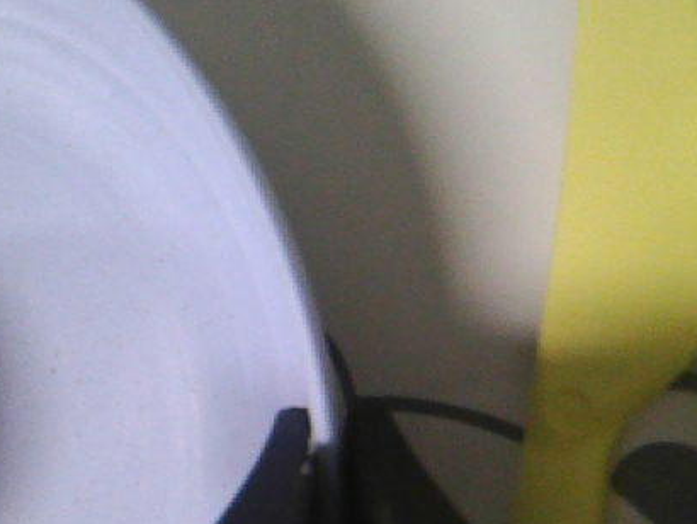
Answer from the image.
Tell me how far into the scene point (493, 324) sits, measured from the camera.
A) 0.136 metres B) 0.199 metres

A)

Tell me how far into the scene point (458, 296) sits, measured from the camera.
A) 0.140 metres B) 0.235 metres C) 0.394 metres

A)

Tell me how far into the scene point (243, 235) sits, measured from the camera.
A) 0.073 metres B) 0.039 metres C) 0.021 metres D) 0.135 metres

D)

